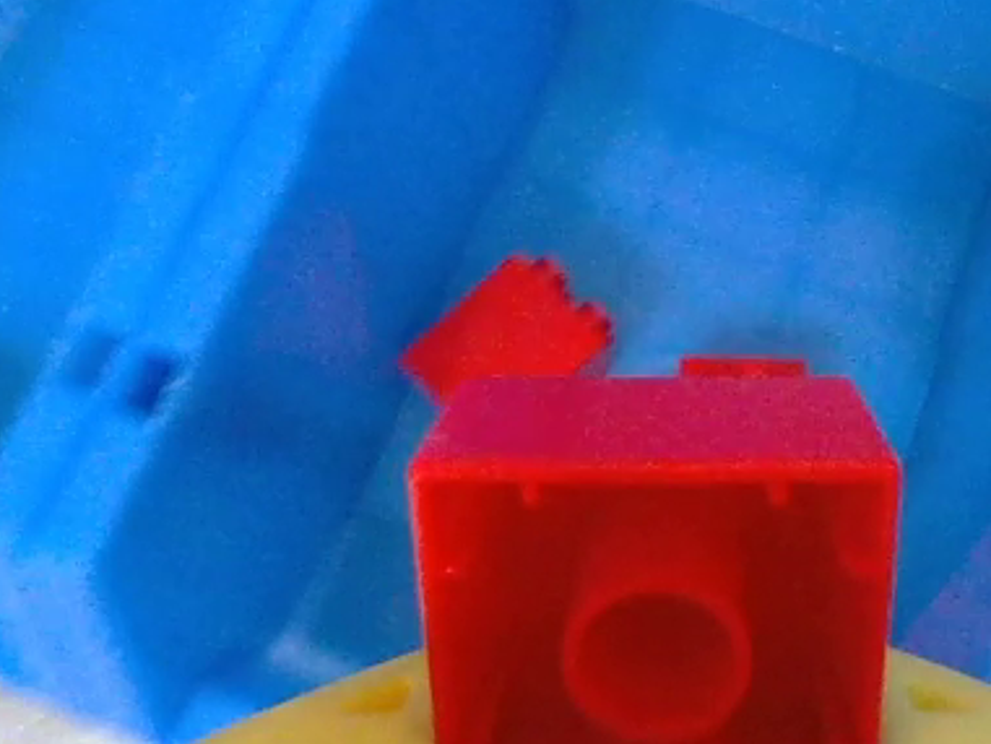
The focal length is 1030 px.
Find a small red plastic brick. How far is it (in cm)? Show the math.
Position in the image: (656, 558)
Opposite edges: (430, 662), (883, 662)
Size in the image = 883 − 430 = 453 px
Physical size ≈ 2.9 cm
Distance from the camera = focal length × physical size ÷ size in the image = 1030 × 2.9 ÷ 453 = 6.6 cm
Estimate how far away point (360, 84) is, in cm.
18.3
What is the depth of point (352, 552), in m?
0.26
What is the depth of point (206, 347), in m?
0.16
